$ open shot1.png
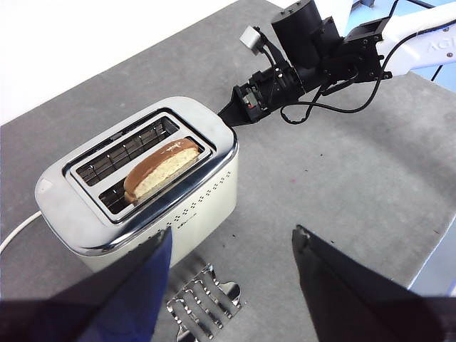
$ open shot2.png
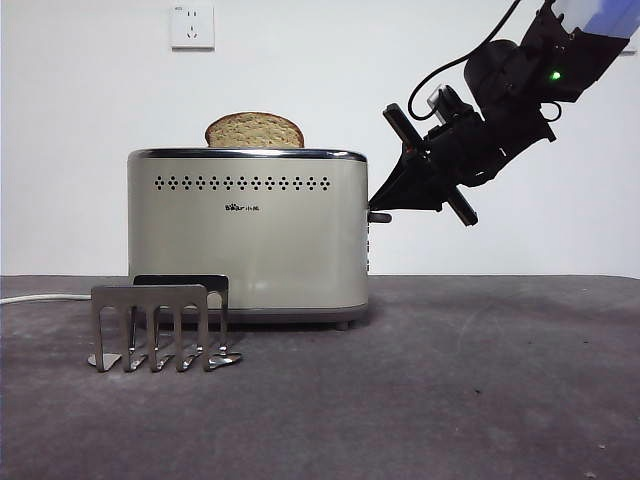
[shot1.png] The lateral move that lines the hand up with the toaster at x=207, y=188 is 1.3 inches to the left.
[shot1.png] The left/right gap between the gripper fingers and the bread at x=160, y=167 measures 3.3 inches to the left.
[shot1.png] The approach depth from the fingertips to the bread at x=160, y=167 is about 9.3 inches.
